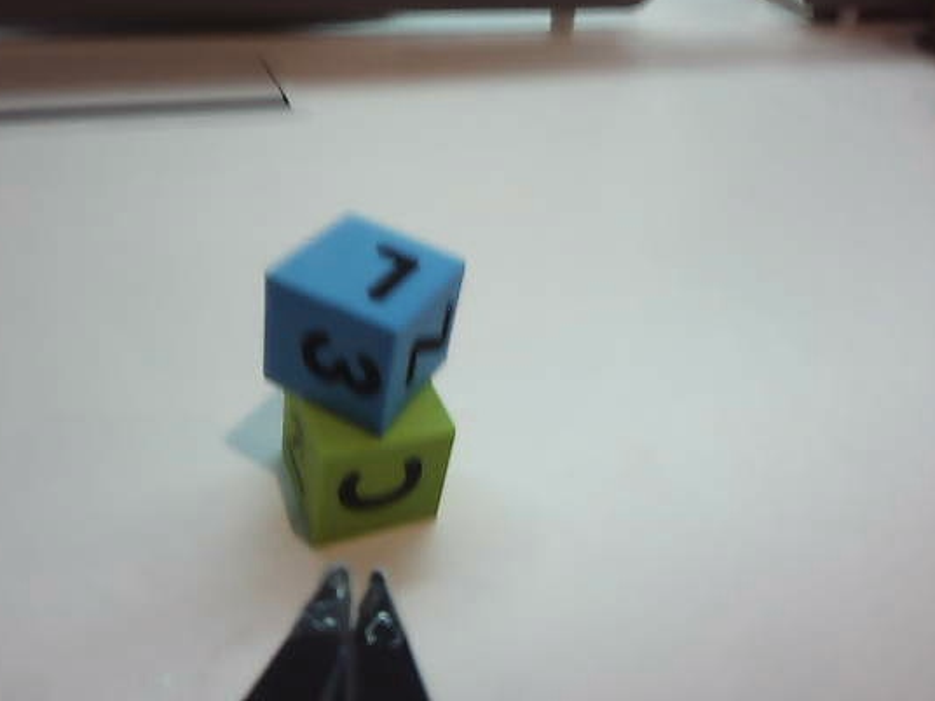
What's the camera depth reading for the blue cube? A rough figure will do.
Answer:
251 mm
